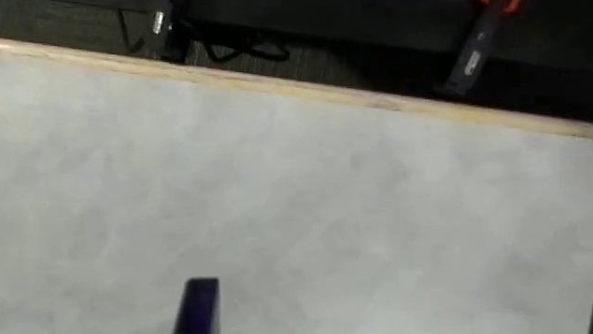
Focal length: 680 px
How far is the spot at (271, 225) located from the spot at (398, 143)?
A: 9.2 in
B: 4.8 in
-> B
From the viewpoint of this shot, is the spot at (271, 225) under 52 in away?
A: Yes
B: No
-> A
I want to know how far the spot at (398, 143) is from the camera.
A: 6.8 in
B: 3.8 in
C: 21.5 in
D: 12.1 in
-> C
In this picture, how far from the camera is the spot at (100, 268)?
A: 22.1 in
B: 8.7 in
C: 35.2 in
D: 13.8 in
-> A
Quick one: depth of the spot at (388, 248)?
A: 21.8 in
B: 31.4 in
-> A
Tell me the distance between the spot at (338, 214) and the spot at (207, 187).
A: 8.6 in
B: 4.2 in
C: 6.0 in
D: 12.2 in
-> B
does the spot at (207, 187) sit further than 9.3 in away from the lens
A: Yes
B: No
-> A
